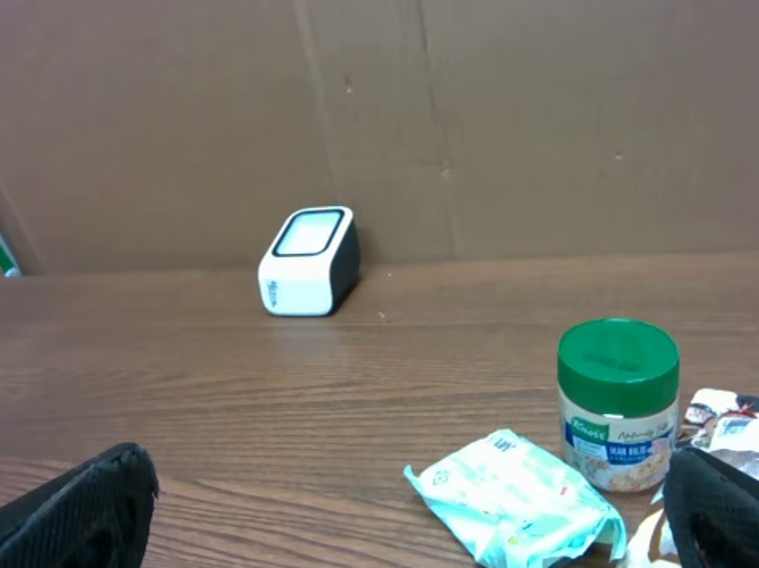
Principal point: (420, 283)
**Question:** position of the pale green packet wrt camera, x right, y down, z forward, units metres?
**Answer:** (0.054, 0.121, 0.273)

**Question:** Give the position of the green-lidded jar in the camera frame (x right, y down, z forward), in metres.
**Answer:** (0.105, 0.048, 0.274)

